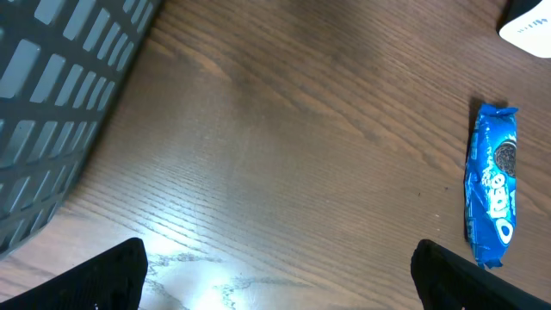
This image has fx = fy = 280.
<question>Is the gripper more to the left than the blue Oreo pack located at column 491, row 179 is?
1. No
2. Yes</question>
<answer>2. Yes</answer>
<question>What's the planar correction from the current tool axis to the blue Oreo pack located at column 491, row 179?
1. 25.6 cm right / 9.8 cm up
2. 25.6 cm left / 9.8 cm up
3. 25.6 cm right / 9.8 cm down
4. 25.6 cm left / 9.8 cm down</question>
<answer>3. 25.6 cm right / 9.8 cm down</answer>
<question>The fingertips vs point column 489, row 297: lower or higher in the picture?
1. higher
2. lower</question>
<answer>1. higher</answer>
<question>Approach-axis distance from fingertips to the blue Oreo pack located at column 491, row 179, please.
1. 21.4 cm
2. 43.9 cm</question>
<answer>1. 21.4 cm</answer>
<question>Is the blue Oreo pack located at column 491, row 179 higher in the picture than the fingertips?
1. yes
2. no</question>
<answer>1. yes</answer>
